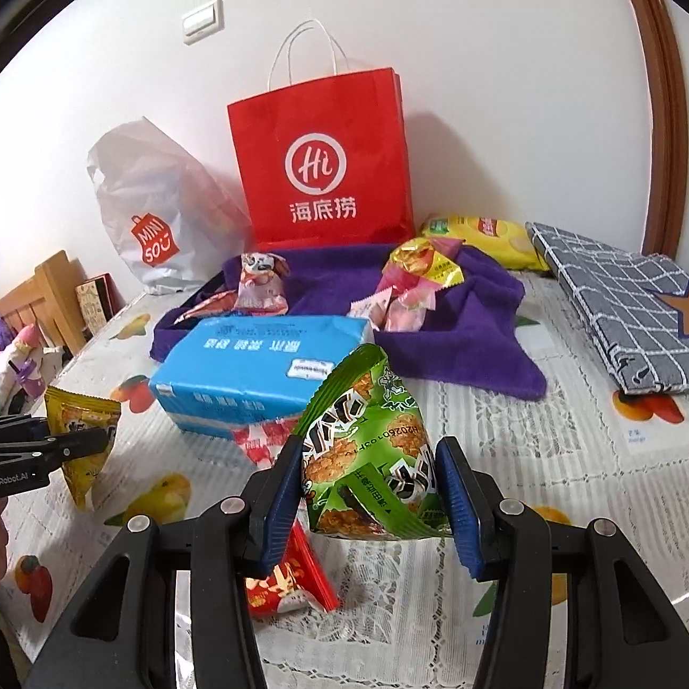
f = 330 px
Operator: In an unaltered print of this photo, which half, right or left, should you tell a friend to check for the part of the yellow chip bag at pixel (505, 240)?
Robot: Right.
Operator: Looking from the camera, should the label 'the boxy blue pack is on the left of the green packet at pixel (370, 479)' be rejected?
Robot: No.
Operator: Of the green packet at pixel (370, 479) or the boxy blue pack, which would a left-moving sweep hit last?
Robot: The boxy blue pack.
Operator: With 12 o'clock as straight ahead, which is closer to the direction of the yellow chip bag at pixel (505, 240) for a viewer in front of the camera looking back at it: 3 o'clock or 9 o'clock?
Robot: 9 o'clock.
Operator: Which of the boxy blue pack or the green packet at pixel (370, 479) survives longer if the picture is cropped upward from its bottom?
Robot: The boxy blue pack.
Operator: Once the picture is rotated 180 degrees, which would have the smaller top-origin y pixel value, the boxy blue pack or the green packet at pixel (370, 479)?
Robot: The green packet.
